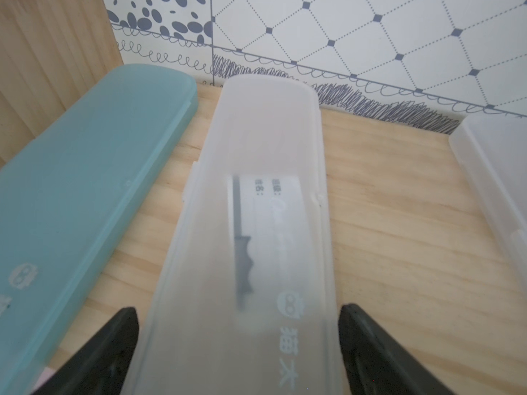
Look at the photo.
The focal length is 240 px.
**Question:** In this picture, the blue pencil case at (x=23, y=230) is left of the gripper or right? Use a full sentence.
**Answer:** Aligning the TCP with the blue pencil case at (x=23, y=230) requires a shift to the left.

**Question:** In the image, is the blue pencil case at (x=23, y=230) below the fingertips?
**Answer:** No.

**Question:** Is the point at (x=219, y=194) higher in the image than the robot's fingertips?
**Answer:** Yes.

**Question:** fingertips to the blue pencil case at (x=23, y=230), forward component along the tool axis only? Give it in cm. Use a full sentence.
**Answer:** Measured along the approach axis, the fingertips are short of the blue pencil case at (x=23, y=230) by 2.6 cm.

